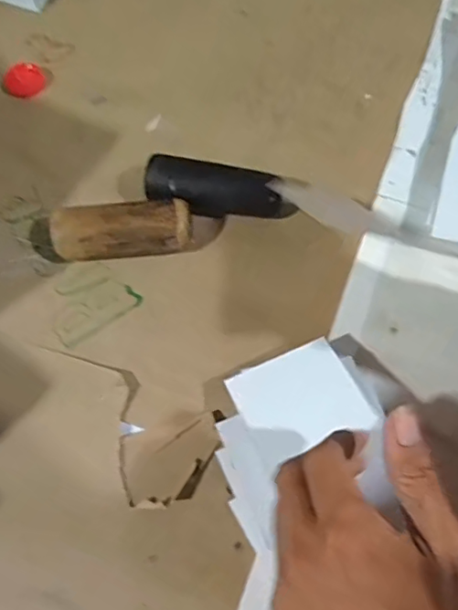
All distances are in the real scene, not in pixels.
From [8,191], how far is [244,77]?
227mm

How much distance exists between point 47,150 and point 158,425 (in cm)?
25.9

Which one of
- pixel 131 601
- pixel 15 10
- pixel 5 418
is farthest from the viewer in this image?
pixel 15 10

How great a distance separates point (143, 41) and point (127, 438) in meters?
0.369

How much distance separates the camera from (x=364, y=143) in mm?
488

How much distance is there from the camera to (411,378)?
39.6cm

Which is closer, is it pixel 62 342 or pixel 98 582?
pixel 98 582

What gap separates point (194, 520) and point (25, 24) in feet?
1.558

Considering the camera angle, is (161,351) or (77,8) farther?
(77,8)

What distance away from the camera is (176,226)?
42.4 cm

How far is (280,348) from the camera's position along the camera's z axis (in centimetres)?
41.0

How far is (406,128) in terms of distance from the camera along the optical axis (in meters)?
0.490

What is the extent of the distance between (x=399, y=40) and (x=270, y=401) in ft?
1.228

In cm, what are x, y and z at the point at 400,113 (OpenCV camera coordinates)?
(14.9, -16.2, 50.2)

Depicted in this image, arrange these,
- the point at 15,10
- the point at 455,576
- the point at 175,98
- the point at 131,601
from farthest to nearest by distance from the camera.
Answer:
the point at 15,10, the point at 175,98, the point at 131,601, the point at 455,576

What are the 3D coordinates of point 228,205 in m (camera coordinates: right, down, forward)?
(0.000, -0.073, 0.442)

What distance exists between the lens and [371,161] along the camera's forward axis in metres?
0.480

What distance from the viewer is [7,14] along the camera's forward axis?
57.1cm

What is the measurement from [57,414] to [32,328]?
0.070 m

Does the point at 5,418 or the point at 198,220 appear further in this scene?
the point at 198,220

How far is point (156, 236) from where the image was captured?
42.3cm

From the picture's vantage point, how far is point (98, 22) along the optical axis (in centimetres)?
55.9

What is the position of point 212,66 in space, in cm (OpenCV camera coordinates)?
(-1.3, -21.0, 53.9)
